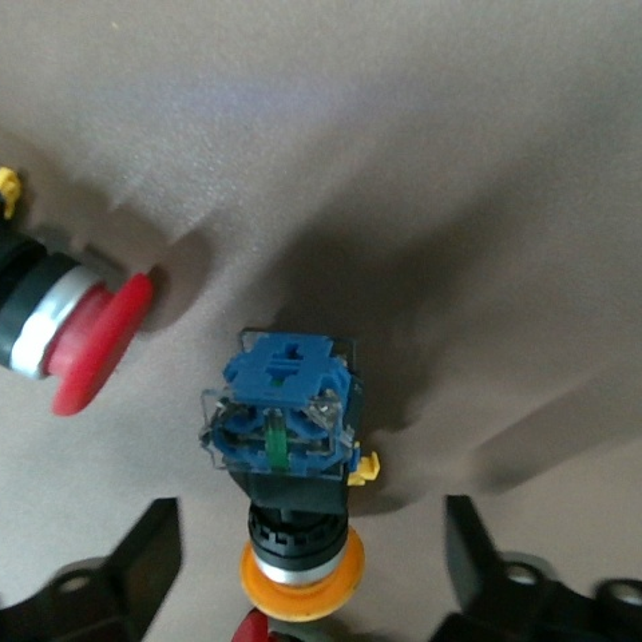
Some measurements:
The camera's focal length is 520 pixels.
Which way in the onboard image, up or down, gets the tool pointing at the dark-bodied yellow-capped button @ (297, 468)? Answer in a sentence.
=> Aiming the end effector at the dark-bodied yellow-capped button @ (297, 468) requires, in the camera image, a move up.
